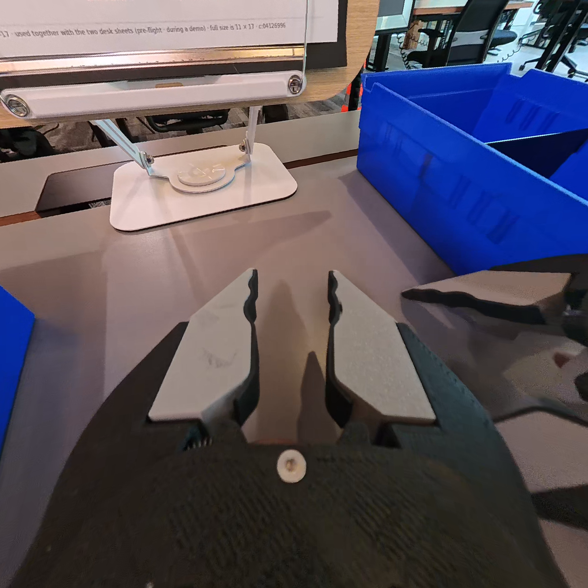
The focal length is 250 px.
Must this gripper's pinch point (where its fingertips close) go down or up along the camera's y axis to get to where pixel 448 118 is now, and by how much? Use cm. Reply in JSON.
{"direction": "up", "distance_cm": 23.1}

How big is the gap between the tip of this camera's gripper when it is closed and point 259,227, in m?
0.145

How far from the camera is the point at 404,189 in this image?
26.8 centimetres

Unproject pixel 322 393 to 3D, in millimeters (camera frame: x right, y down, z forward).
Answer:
(20, 69, 170)

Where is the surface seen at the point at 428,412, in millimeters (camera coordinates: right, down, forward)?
(34, 31, 63)

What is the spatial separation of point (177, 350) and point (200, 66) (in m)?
0.213

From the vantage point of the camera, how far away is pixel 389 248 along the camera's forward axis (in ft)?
0.844

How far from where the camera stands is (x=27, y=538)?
12.6cm

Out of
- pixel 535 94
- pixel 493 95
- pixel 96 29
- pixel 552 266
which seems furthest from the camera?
pixel 493 95

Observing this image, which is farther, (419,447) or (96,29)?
(96,29)

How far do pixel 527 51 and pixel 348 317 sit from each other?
5.932 m

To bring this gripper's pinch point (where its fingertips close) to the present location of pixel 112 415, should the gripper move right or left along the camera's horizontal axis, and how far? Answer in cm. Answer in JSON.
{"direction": "left", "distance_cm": 4.6}

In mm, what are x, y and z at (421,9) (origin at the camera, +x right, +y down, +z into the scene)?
(970, -2159, 1875)

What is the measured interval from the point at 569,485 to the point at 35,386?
0.288 m

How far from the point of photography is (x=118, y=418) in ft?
0.203

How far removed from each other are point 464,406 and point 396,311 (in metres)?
0.152

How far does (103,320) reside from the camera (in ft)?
0.674

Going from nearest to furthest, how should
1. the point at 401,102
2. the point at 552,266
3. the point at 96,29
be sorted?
the point at 552,266 < the point at 96,29 < the point at 401,102

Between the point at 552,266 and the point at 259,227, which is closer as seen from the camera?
the point at 552,266

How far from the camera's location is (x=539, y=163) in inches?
10.51

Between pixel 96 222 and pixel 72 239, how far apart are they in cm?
3.1

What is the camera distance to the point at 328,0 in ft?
0.598

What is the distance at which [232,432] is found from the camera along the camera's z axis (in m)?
0.058

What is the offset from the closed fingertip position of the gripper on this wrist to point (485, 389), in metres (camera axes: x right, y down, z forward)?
(0.133, 0.081, 0.018)

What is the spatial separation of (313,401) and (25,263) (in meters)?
0.307

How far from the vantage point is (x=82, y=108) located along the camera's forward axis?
169 mm
